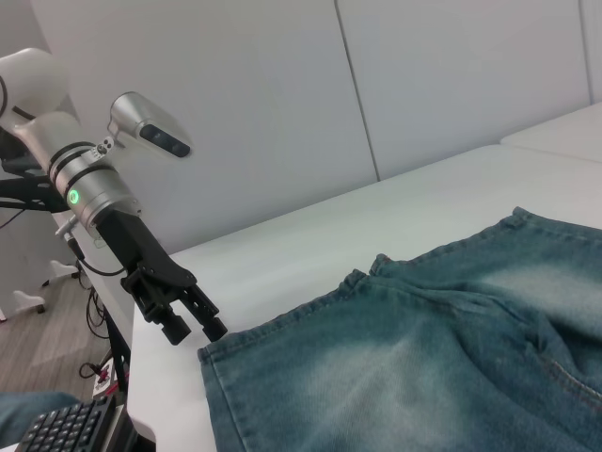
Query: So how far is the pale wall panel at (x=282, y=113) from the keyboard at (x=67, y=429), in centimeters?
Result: Roughly 53.1 cm.
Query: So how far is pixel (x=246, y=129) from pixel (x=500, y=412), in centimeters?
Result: Roughly 61.2 cm.
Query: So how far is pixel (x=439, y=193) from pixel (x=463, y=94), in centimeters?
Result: Roughly 21.6 cm.
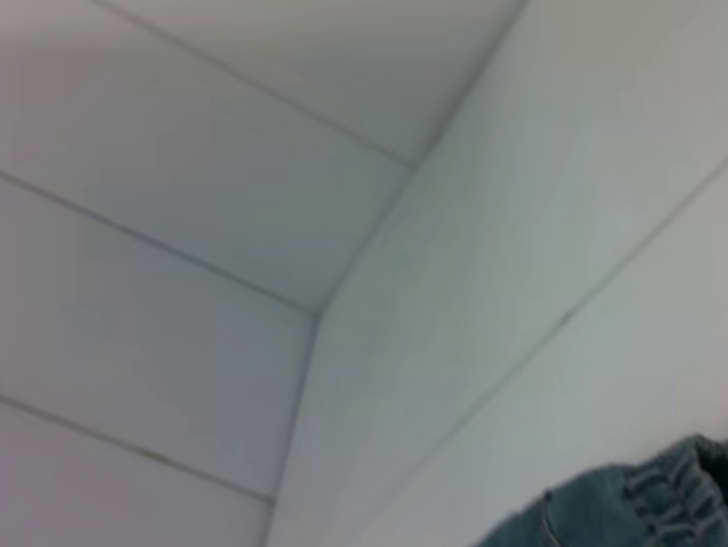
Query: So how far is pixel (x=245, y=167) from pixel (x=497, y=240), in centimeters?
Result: Roughly 61.1 cm.
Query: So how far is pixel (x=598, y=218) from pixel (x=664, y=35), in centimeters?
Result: Roughly 14.8 cm.
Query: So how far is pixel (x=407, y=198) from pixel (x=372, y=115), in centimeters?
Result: Roughly 13.6 cm.
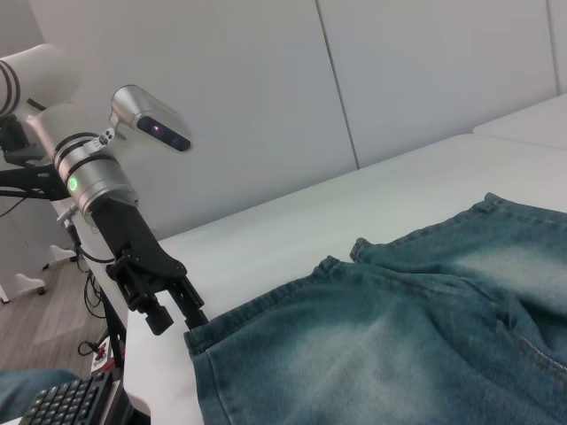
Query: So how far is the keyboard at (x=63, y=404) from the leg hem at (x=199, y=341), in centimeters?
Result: Roughly 13.0 cm.
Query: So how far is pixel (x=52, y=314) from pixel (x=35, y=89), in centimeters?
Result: Roughly 237.6 cm.
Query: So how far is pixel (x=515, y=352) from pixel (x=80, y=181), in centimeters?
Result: Roughly 41.8 cm.
